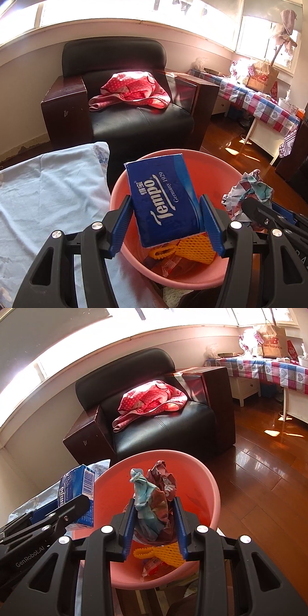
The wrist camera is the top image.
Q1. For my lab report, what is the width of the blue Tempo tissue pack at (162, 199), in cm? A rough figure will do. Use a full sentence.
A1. Measured across, the blue Tempo tissue pack at (162, 199) comes to 5 cm.

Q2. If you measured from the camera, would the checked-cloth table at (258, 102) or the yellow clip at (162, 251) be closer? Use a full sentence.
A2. In the depth comparison of the checked-cloth table at (258, 102) and the yellow clip at (162, 251), the closer one is the yellow clip.

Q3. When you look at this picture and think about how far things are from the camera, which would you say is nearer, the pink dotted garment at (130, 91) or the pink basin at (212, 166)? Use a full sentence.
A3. Depth-wise, of the pink dotted garment at (130, 91) and the pink basin at (212, 166), the nearer is the pink basin.

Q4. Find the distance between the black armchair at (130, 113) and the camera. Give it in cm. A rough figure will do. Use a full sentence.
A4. The black armchair at (130, 113) lies at roughly 69 cm from the camera.

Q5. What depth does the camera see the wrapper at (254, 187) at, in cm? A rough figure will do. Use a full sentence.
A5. The wrapper at (254, 187) is at a depth of 13 cm.

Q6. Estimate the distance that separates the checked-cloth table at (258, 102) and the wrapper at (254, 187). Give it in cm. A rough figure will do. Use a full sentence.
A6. The estimated distance from the wrapper at (254, 187) to the checked-cloth table at (258, 102) is 128 cm.

